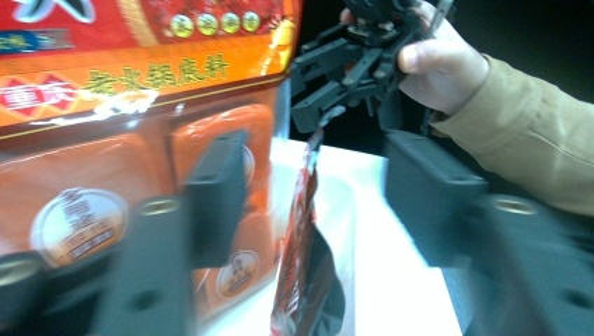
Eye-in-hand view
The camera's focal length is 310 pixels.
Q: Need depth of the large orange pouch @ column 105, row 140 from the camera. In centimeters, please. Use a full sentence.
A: The camera is separated from the large orange pouch @ column 105, row 140 by 12.0 centimeters.
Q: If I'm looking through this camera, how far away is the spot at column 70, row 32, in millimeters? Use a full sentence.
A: The spot at column 70, row 32 appears at a camera distance of 103 millimeters.
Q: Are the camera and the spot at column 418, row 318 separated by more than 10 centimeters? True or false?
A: true
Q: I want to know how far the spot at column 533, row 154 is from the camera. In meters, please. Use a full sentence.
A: The camera is separated from the spot at column 533, row 154 by 0.314 meters.
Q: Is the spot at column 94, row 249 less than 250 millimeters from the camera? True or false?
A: true
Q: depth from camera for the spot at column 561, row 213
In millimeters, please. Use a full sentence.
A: In camera coordinates, the spot at column 561, row 213 has a depth of 353 millimeters.
